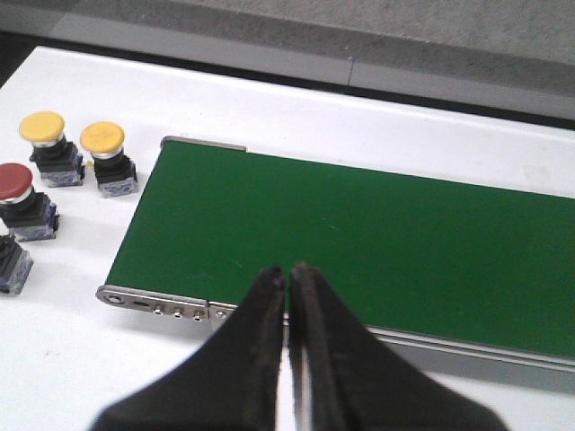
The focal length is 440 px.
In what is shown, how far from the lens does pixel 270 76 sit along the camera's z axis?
56.9 cm

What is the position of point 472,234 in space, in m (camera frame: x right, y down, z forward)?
(0.152, 0.032, 0.365)

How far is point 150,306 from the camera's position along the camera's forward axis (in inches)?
12.57

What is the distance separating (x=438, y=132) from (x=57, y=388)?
1.523 ft

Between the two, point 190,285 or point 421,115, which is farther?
point 421,115

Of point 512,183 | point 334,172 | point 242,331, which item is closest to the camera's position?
point 242,331

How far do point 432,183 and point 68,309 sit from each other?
330 millimetres

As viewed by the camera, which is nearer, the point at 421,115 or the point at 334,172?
the point at 334,172

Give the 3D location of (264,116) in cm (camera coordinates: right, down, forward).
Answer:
(-2.8, -9.5, 52.8)

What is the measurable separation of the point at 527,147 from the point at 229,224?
0.385 m

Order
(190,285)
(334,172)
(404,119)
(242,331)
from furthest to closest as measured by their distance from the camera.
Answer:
(404,119), (334,172), (190,285), (242,331)

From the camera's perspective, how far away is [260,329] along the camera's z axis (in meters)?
0.083

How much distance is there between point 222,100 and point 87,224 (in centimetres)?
21.8

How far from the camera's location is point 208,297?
1.033 ft

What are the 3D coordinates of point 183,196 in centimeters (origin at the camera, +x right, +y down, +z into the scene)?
(-8.7, 0.0, 36.7)

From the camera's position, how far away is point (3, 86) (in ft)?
1.727

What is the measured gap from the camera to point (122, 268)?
322mm

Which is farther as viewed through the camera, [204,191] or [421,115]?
[421,115]

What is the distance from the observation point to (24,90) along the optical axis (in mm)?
525

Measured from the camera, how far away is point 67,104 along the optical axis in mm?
515

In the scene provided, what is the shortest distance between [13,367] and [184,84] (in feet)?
1.161

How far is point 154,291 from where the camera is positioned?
0.314 m

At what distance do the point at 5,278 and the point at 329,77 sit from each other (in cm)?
40.4
